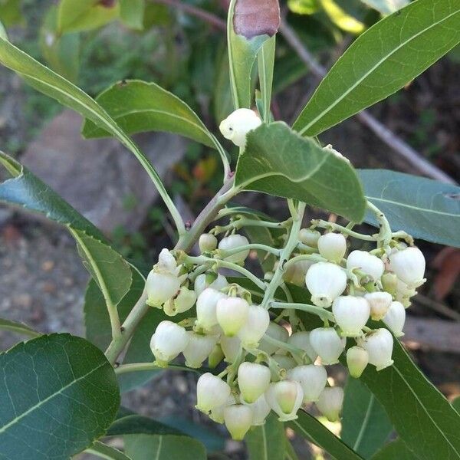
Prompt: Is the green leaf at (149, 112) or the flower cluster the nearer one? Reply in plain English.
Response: Of the green leaf at (149, 112) and the flower cluster, the lower depth value goes to the flower cluster.

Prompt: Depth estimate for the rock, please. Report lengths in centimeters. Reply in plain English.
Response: From the viewpoint of this photo, the rock is 57.3 centimeters away.

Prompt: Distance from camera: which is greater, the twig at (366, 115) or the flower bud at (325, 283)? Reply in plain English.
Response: Of the twig at (366, 115) and the flower bud at (325, 283), the one farther from the camera is the twig.

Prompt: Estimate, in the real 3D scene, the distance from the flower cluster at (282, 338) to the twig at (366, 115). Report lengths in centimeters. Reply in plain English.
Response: The real-world distance between the flower cluster at (282, 338) and the twig at (366, 115) is approximately 21.1 centimeters.

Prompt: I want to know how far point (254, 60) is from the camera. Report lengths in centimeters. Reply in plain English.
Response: From the look of it, point (254, 60) is 21.2 centimeters from the camera.

